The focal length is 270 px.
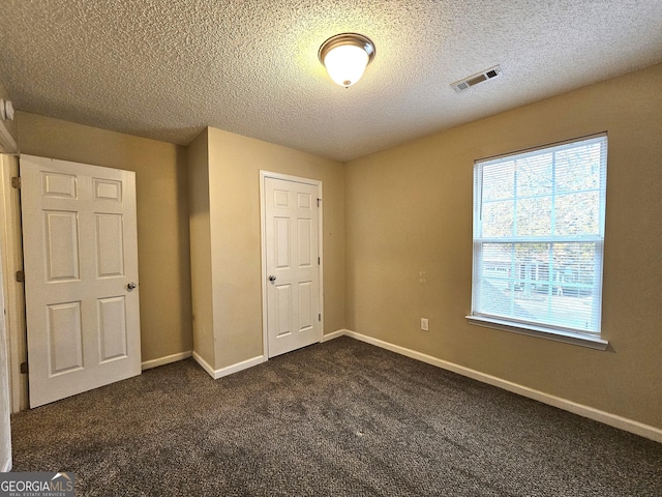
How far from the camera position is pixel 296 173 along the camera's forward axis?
3256 millimetres

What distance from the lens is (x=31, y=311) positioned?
2162 millimetres

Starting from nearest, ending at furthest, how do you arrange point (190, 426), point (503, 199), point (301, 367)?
point (190, 426) → point (503, 199) → point (301, 367)

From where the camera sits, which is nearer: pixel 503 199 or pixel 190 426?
pixel 190 426

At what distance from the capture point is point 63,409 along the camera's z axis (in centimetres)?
214

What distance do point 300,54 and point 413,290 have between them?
2.42 meters

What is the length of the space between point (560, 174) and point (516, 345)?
142 centimetres

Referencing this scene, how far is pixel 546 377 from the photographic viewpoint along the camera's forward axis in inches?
85.0

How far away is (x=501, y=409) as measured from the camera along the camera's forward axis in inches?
82.6

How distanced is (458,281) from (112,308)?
3293 mm

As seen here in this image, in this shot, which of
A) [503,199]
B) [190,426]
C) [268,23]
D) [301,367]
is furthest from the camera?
[301,367]

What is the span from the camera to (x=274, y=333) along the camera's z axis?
3.07 m

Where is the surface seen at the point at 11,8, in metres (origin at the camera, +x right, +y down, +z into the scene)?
(-1.47, -1.10, 1.25)

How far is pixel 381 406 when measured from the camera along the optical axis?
216 centimetres

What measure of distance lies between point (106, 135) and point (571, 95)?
3.95m

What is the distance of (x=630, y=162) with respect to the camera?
1.81 metres

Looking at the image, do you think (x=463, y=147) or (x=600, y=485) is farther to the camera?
(x=463, y=147)

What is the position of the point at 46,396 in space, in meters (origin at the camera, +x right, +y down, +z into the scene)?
(-2.30, 1.19, 2.20)

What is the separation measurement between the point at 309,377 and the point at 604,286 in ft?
8.05

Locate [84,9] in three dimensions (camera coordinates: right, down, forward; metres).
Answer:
(-1.15, -1.11, 1.27)

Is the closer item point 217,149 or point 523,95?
point 523,95

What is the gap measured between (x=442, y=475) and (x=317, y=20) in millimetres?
2511

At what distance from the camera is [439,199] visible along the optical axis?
9.12ft
